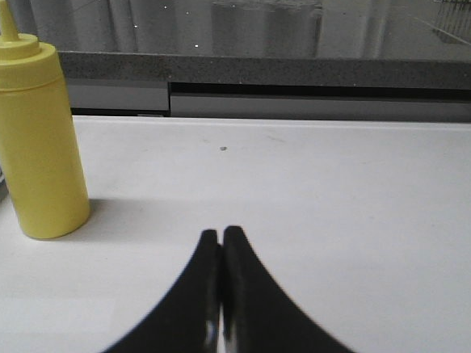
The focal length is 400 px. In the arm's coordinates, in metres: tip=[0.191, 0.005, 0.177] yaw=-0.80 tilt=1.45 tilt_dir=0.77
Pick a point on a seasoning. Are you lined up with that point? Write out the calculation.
Seasoning: at (30, 127)
Going straight down, the gripper lands: below the picture
Offset right in the picture ~ -0.150 m
Offset up in the picture ~ 0.189 m
Picture right, in the arm's axes = (cos(yaw), sin(yaw)) = (cos(-0.80), sin(-0.80)) = (0.697, -0.717)
Picture up, in the arm's axes = (-sin(yaw), cos(yaw)) = (0.717, 0.697)
Move = offset right * picture right + offset up * picture up = -0.150 * (0.697, -0.717) + 0.189 * (0.717, 0.697) = (0.031, 0.239) m
Target = tip + move = (0.191, 0.005) + (0.031, 0.239) = (0.222, 0.244) m
Length of the move = sqrt(0.031**2 + 0.239**2) = 0.241 m
Lined up (within 0.02 m)? 0.241 >= 0.02, so no
